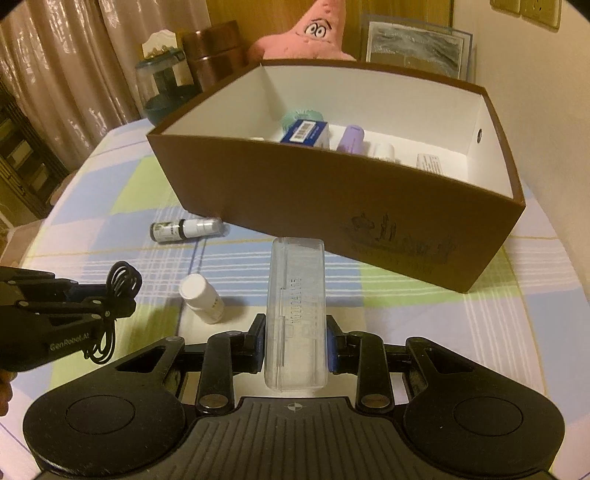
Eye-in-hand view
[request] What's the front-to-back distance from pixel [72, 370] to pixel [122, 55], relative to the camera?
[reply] 74.4 cm
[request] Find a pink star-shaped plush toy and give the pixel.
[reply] [313, 29]
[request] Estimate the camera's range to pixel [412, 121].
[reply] 34.0 cm
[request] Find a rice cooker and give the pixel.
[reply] rice cooker not visible
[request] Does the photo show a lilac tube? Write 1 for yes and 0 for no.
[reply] 1
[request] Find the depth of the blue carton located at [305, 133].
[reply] 28.4 cm
